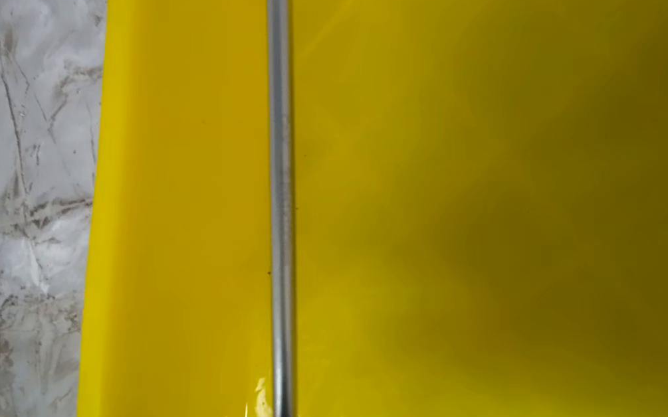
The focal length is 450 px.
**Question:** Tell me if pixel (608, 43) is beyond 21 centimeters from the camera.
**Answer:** nope

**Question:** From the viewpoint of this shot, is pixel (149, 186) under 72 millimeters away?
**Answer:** nope

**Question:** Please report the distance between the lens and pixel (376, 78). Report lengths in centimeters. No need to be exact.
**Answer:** 15 centimeters

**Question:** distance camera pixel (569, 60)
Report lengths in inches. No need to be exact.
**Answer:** 5 inches

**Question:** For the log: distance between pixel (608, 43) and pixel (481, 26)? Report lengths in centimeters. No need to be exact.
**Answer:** 3 centimeters

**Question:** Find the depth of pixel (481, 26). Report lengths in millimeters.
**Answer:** 140 millimeters

